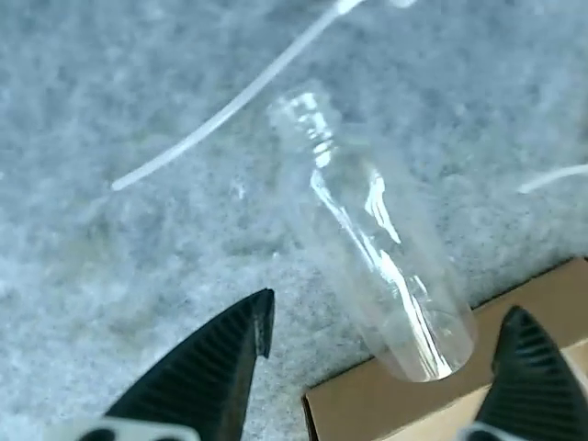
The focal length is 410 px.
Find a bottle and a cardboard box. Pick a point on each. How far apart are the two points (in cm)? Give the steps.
Bottle: pixel (354, 215), depth ~ 16.2 cm
Cardboard box: pixel (364, 404), depth ~ 17.6 cm
Gap in the image plane ~ 8.0 cm
Depth gap = 17.6 - 16.2 = 1.4 cm
Total distance = sqrt(gap in the image plane**2 + depth gap**2) = sqrt(8.0**2 + 1.4**2) = 8.1 cm
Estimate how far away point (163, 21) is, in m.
0.119
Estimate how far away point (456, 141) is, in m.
0.161
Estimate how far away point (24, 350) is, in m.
0.150
